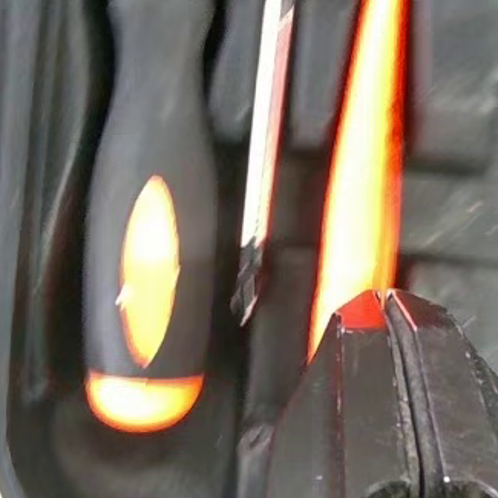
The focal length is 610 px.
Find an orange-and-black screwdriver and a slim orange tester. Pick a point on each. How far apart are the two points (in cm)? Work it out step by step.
Orange-and-black screwdriver: at (146, 264), depth ≈ 10.2 cm
Slim orange tester: at (360, 170), depth ≈ 11.0 cm
Offset across the image ≈ 4.0 cm
Depth offset = 11.0 − 10.2 = 0.8 cm
Distance = √(offset across the image² + depth offset²) = √(4.0² + 0.8²) = 4.1 cm
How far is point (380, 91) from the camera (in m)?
0.11
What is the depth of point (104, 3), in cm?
10.9
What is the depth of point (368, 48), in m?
0.11
